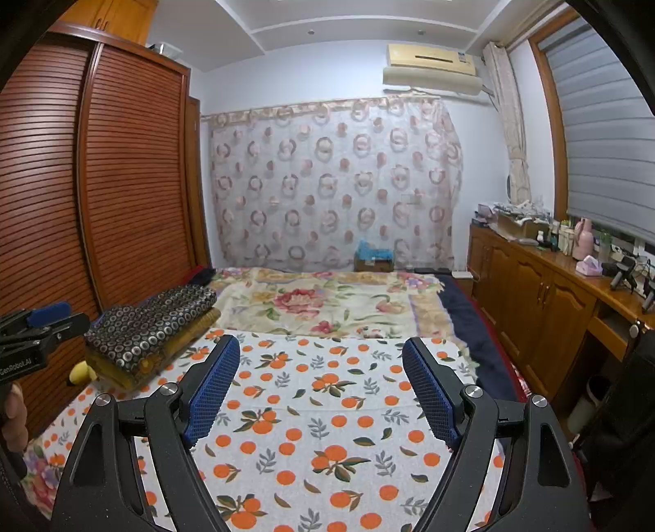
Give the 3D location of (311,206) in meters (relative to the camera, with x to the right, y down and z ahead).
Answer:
(-0.088, -0.555, 2.121)

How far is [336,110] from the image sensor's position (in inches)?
71.41

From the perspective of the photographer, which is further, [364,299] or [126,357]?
[364,299]

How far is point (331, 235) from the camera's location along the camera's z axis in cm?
217.8

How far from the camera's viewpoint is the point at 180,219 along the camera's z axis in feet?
4.113

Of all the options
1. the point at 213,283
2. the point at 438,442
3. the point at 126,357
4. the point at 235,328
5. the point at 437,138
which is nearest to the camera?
the point at 438,442

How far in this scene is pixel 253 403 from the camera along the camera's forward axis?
1.050ft

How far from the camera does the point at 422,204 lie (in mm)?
1953

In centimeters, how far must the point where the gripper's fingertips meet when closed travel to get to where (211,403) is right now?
7.0

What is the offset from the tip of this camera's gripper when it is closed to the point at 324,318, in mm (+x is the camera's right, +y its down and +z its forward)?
(9, 168, 934)

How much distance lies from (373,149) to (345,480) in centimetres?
213.4

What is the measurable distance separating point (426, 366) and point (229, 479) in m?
0.271

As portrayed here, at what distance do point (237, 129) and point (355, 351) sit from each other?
2.255m

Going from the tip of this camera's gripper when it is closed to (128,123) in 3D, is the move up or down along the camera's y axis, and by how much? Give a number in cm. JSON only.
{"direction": "up", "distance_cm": 70.7}

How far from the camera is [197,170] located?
1.980 meters

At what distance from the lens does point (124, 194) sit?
0.817 metres

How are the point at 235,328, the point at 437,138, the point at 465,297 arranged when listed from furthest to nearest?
the point at 437,138 > the point at 465,297 > the point at 235,328

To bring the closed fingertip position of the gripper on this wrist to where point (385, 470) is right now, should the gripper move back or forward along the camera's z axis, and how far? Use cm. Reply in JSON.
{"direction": "forward", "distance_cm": 8.2}

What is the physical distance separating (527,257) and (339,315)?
3.861 feet

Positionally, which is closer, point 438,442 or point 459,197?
point 438,442

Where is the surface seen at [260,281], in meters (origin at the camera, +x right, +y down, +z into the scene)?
(-0.364, 0.061, 1.477)

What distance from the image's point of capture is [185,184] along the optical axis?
1.241m

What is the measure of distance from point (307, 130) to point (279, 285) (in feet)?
4.469

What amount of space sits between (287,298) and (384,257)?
101.4 centimetres

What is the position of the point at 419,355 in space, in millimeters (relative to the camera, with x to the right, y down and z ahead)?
(40, 35, 95)

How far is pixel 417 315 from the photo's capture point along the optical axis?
1046 mm

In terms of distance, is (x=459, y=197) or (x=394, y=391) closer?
(x=394, y=391)
